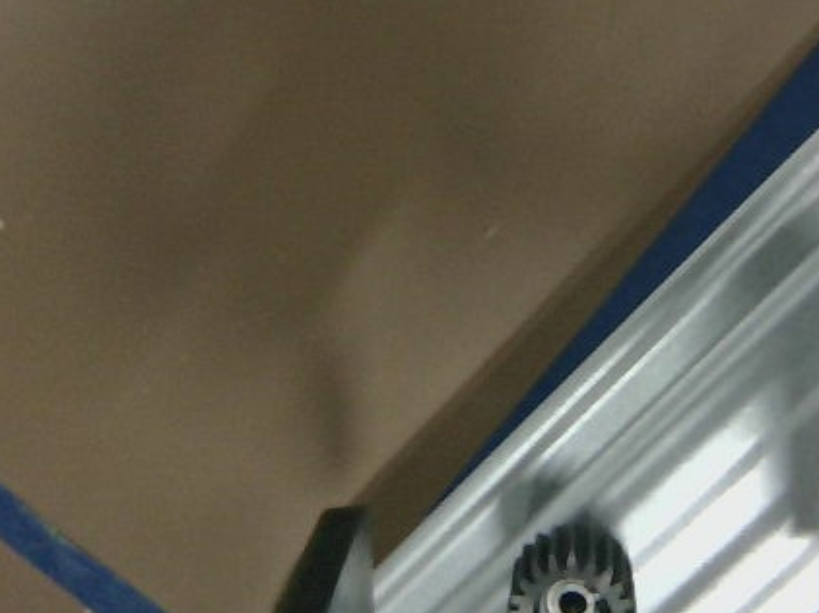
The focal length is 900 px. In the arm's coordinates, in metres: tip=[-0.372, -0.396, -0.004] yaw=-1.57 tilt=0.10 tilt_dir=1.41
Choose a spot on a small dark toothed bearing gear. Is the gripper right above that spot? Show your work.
Small dark toothed bearing gear: at (571, 596)
Going straight down, the gripper lands at: (592, 538)
Gap right in the picture ≈ -0.003 m
Gap up in the picture ≈ -0.009 m
Picture right, in the arm's axes = (cos(yaw), sin(yaw)) = (cos(-1.57), sin(-1.57)) = (0.001, -1.000)
Picture up, in the arm's axes = (-sin(yaw), cos(yaw)) = (1.000, 0.001)
Move = gap right × picture right + gap up × picture up = -0.003 × (0.001, -1.000) + (-0.009) × (1.000, 0.001) = (-0.009, 0.003) m
New position = tip + move = (-0.372, -0.396) + (-0.009, 0.003) = (-0.381, -0.393) m
Distance to move = √((-0.009)² + 0.003²) = 0.009 m
Lined up (within 0.02 m)? 0.009 < 0.02, so yes
